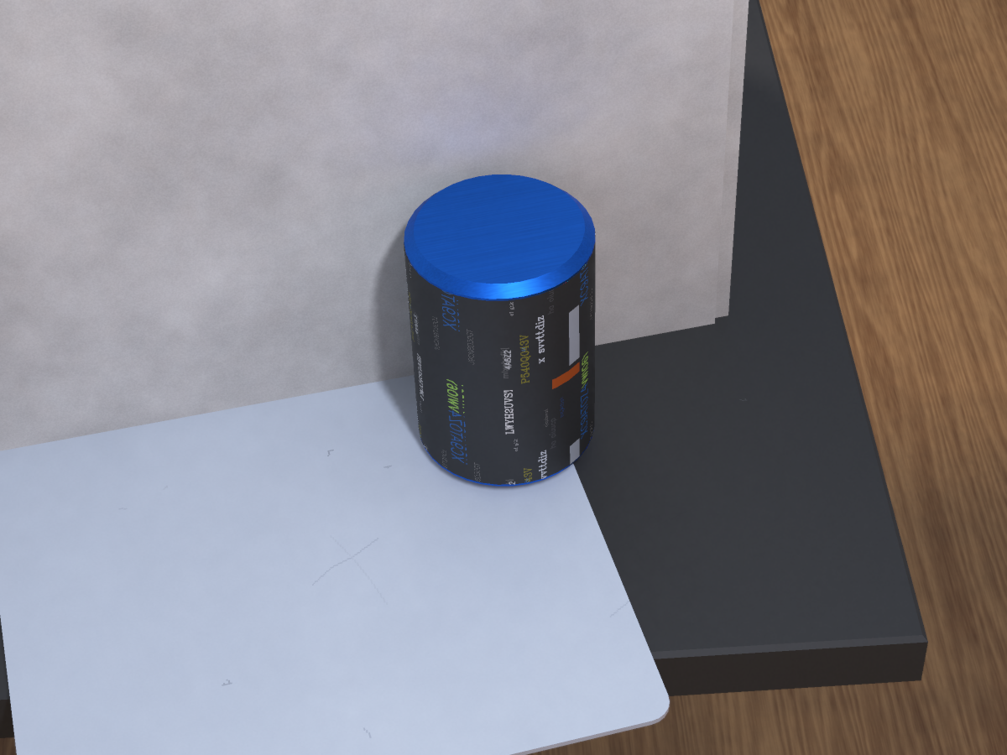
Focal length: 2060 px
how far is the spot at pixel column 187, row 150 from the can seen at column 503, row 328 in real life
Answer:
13.9 cm.
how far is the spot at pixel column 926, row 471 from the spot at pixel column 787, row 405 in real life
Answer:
117.4 cm.
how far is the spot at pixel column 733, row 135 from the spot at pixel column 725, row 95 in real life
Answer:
2.5 cm.
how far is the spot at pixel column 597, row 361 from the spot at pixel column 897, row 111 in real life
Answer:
162.1 cm.
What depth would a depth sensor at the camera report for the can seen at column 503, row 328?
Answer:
77.7 cm.
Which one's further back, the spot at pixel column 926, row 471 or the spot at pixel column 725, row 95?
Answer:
The spot at pixel column 926, row 471.
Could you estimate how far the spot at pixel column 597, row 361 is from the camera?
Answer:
89.9 cm.
